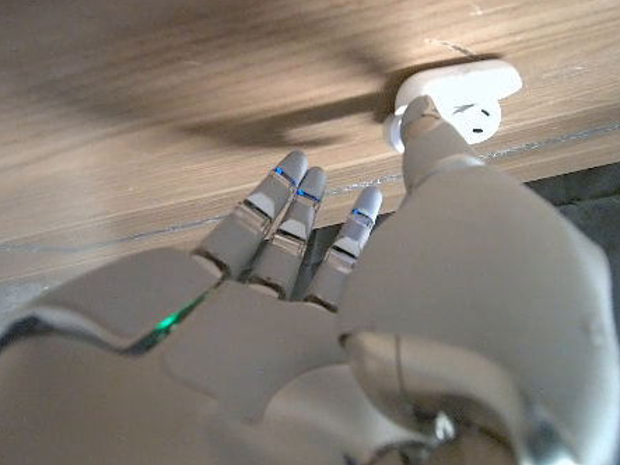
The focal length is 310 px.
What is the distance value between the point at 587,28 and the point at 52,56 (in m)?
0.211

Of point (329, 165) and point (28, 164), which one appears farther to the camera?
point (329, 165)

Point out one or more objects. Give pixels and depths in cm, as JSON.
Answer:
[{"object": "case", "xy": [459, 88], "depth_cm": 14.0}]

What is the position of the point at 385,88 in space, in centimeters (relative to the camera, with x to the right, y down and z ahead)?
(3.9, -6.7, 15.5)

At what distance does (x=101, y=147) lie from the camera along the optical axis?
0.166 meters

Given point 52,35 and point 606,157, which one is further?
point 606,157

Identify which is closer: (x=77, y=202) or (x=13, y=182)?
(x=13, y=182)

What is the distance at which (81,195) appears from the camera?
0.223 m

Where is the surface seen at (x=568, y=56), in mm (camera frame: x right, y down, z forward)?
(136, -85, 152)

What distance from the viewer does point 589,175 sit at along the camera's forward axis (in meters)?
0.557

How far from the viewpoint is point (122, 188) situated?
22.3 cm

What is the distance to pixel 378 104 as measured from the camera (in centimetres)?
16.7

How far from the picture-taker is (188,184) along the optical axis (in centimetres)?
23.7

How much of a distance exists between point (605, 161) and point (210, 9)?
0.643m

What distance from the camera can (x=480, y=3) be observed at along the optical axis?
0.358 feet

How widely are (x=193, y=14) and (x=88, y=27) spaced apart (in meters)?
0.030

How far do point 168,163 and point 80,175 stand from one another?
0.159 ft

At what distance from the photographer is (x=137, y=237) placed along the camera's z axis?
378 mm
